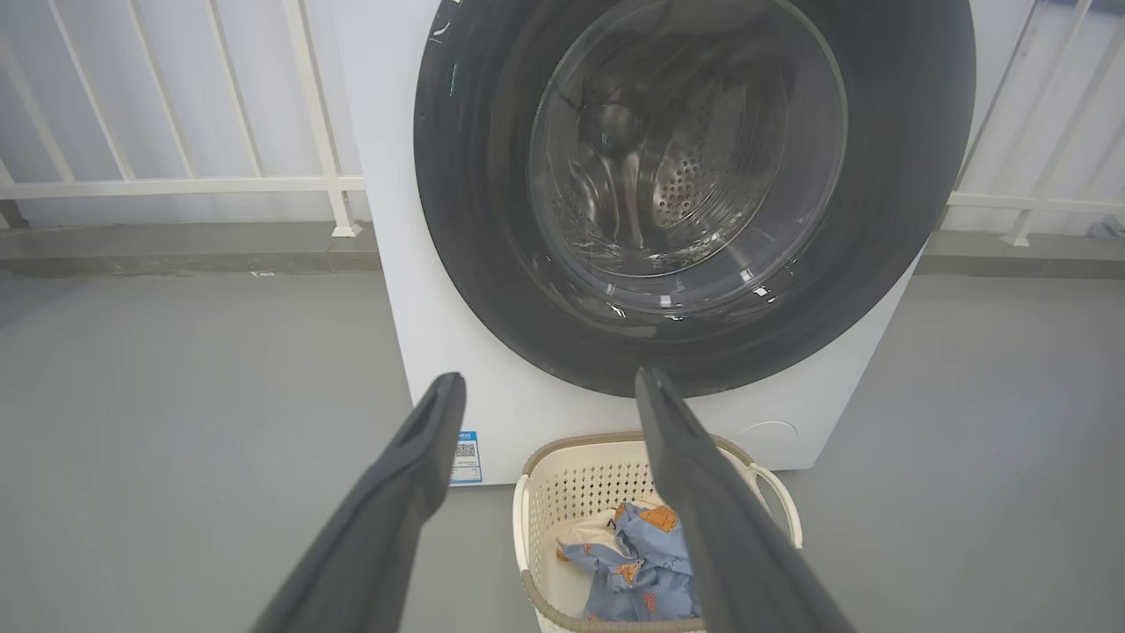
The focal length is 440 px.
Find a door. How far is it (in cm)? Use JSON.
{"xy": [906, 176], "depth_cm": 37.6}
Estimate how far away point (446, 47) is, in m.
0.31
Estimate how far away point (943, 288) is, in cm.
122.4
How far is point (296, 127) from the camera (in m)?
1.07
